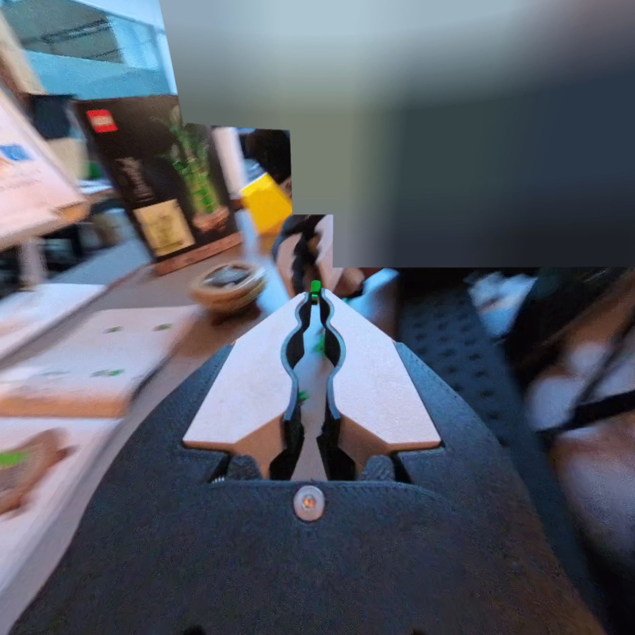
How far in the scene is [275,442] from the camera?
2.80 inches

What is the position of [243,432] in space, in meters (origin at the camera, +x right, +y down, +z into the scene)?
(-0.019, 0.029, 0.067)

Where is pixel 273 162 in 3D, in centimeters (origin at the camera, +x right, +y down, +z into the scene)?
(-4.2, -14.9, 25.7)

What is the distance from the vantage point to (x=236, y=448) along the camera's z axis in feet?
0.209

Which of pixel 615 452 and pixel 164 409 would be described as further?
pixel 615 452

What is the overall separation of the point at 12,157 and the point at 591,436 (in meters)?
0.740

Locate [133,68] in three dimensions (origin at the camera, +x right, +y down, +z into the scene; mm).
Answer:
(-2922, -3944, 4222)

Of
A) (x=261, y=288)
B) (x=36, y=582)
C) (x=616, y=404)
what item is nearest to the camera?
(x=36, y=582)

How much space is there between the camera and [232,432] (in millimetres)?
67

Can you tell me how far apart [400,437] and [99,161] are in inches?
21.66

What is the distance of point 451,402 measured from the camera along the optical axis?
74 mm

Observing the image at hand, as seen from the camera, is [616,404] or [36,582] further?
[616,404]

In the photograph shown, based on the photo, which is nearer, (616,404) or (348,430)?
(348,430)

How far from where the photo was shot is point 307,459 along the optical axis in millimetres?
215

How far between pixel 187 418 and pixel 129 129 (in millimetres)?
522

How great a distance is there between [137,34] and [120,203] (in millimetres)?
6265

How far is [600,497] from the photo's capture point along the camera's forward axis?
19.3cm

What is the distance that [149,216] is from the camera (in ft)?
1.517

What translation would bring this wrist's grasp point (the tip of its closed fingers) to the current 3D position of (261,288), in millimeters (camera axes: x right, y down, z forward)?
(-75, -25, 208)

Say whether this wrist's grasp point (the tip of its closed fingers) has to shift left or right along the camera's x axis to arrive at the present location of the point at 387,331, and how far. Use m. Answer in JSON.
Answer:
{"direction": "right", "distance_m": 0.086}

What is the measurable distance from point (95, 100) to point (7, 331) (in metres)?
0.360

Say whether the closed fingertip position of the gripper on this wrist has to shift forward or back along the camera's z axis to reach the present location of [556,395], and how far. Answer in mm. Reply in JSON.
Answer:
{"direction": "forward", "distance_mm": 105}

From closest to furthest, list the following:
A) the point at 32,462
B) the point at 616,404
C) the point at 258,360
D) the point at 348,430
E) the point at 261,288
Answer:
1. the point at 348,430
2. the point at 258,360
3. the point at 616,404
4. the point at 32,462
5. the point at 261,288

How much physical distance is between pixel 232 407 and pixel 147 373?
0.895 feet

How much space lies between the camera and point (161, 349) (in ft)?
1.094

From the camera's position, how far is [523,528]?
0.050m

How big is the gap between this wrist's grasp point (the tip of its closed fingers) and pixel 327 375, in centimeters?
14.8
